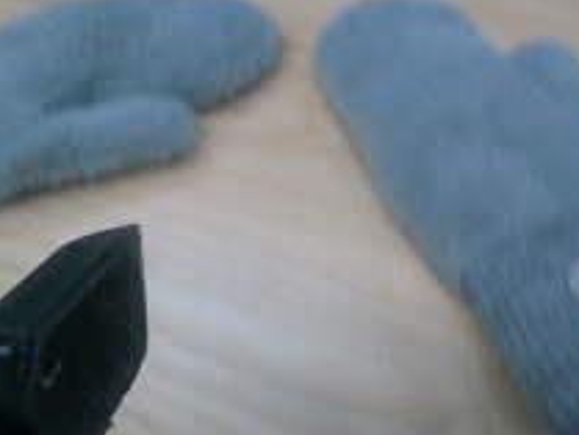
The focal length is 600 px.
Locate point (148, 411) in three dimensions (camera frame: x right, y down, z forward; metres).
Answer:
(-0.045, 0.063, 0.195)

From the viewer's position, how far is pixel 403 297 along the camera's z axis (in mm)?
213

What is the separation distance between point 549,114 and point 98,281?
0.619 feet

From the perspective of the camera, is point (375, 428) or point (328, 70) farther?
point (328, 70)

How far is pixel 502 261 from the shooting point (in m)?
0.188

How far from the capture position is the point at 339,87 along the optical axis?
256 millimetres

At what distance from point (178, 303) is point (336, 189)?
78mm

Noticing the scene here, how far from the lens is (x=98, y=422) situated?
8.1 cm

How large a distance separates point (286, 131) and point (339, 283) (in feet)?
0.275

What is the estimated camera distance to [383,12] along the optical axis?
270 mm

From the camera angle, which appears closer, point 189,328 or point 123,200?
point 189,328

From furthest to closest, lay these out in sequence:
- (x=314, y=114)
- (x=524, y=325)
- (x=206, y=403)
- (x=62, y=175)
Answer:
(x=314, y=114), (x=62, y=175), (x=206, y=403), (x=524, y=325)

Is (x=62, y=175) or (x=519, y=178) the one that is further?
(x=62, y=175)

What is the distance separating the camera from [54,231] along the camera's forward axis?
24.5cm

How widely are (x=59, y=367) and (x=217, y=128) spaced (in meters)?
0.214

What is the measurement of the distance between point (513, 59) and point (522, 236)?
10.4 cm

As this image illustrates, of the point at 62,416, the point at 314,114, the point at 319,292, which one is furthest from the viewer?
the point at 314,114

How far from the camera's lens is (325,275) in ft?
0.728

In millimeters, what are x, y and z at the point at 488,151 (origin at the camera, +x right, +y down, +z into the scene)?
(71, -24, 213)

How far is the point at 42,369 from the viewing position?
67 millimetres

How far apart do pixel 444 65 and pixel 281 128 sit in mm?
77

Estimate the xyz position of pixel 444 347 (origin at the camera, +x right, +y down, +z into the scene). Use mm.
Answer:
(52, 44, 200)

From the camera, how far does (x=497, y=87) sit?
0.748 ft
